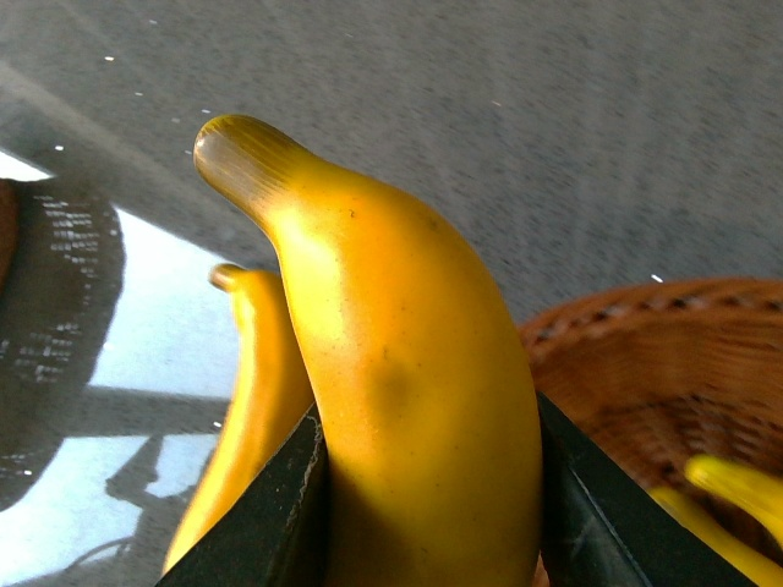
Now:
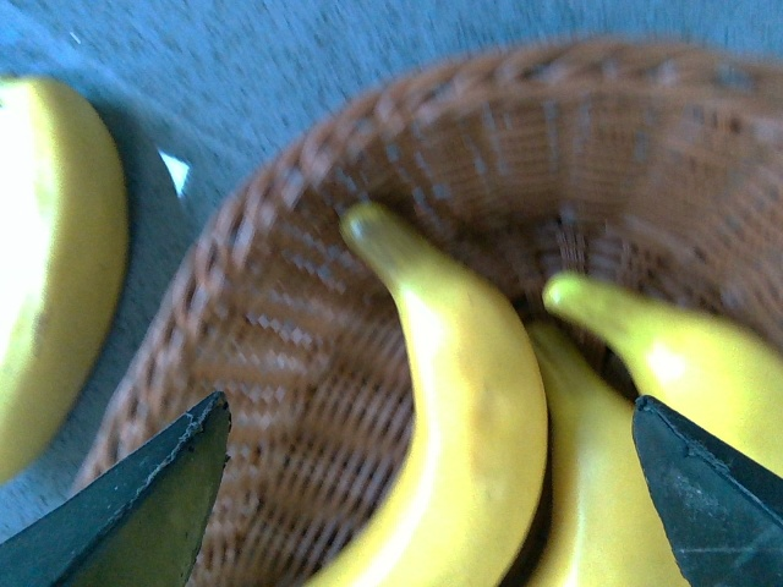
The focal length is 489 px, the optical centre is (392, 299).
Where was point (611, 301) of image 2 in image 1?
[755, 482]
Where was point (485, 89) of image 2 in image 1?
[640, 313]
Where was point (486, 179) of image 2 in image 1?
[634, 368]
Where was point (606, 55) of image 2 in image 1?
[739, 292]
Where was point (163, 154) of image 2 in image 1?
hidden
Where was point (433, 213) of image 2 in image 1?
[588, 392]
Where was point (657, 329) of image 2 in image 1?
out of view
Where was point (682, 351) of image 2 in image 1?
out of view
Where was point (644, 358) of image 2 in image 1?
out of view
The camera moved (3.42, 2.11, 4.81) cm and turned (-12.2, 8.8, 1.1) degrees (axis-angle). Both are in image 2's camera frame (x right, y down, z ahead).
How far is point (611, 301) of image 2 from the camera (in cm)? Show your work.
Same point in image 1: (755, 482)
Lens distortion: small
Corrected for the turn = (755, 482) rotated by (12.2, -8.8, -1.1) degrees = (638, 354)
Shift in y = 354 - 301 = 53 px
Pixels from centre = 354 - 299 = 55 px
Depth = (focal length * move down - pixels from centre * move ahead) / shift = (489 * 2.11 - 55 * 4.81) / 53 = (1031.79 - 264.55) / 53 = 767.24 / 53 = 14.5 cm
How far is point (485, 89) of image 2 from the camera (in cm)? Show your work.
Same point in image 1: (640, 313)
Lens distortion: small
Corrected for the turn = (640, 313) rotated by (12.2, -8.8, -1.1) degrees = (554, 206)
Shift in y = 206 - 89 = 117 px
Pixels from centre = 206 - 299 = -93 px
Depth = (focal length * move down - pixels from centre * move ahead) / shift = (489 * 2.11 - (-93) * 4.81) / 117 = (1031.79 - (-447.33)) / 117 = 1479.12 / 117 = 12.6 cm
